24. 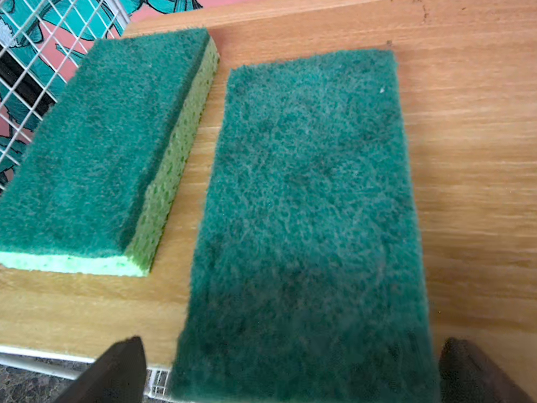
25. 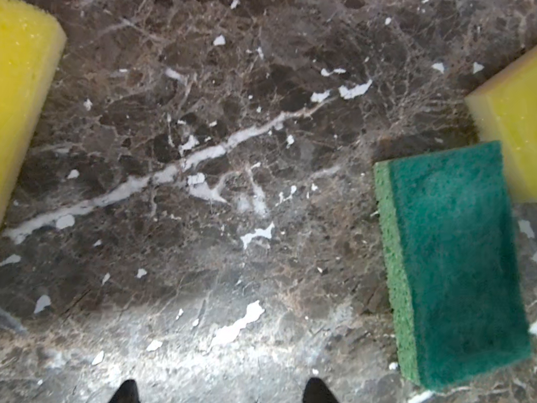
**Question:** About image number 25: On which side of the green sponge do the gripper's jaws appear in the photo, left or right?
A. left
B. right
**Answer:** A. left

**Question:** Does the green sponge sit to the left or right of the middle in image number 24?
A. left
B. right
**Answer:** A. left

